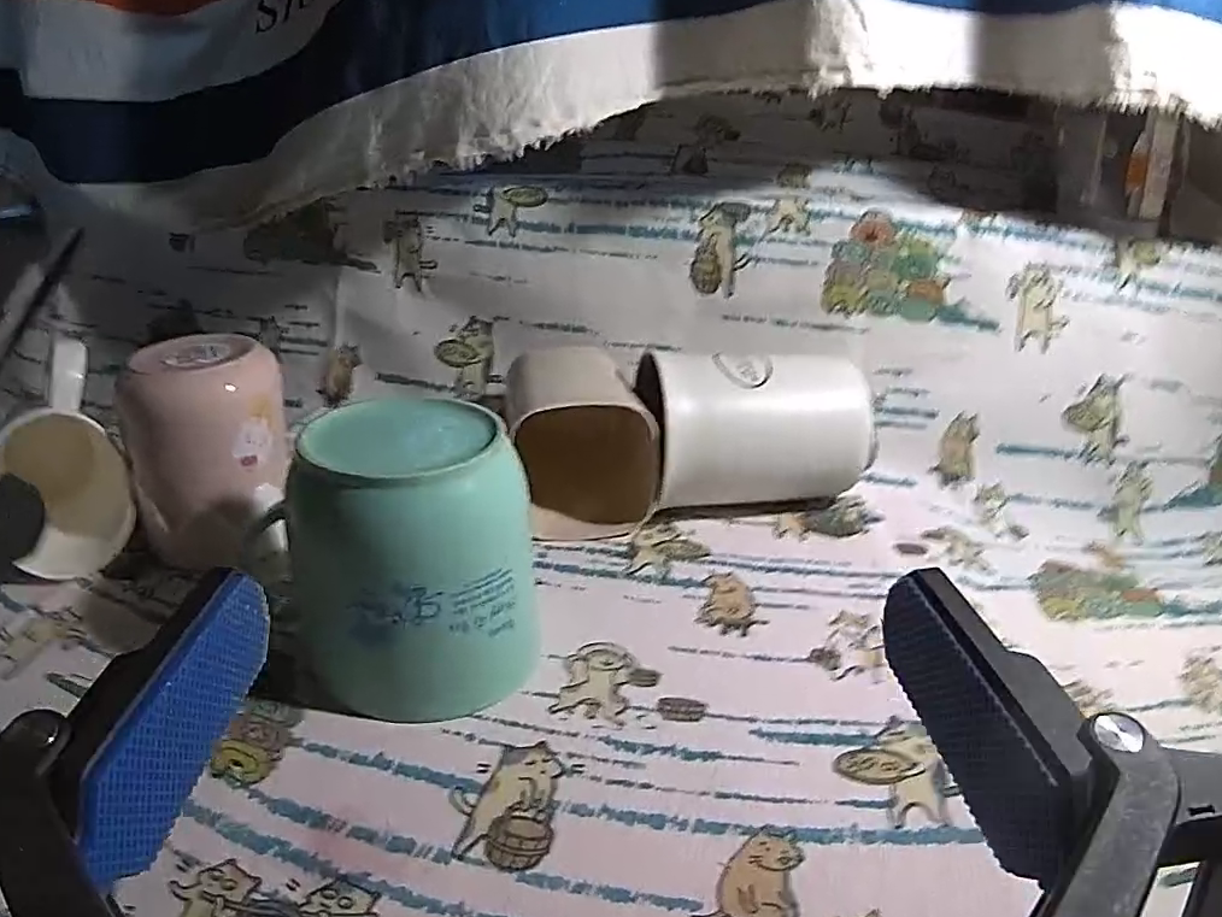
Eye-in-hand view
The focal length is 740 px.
Operator: Reading the objects left to right like words in a sentence, does the white cup at pixel x=748, y=428 come before or after the green cup at pixel x=407, y=510?
1) before 2) after
Robot: 2)
Operator: To set a cup down right next to the green cup at pixel x=407, y=510, which side of the image should it go on, left or right?
1) right 2) left
Robot: 2)
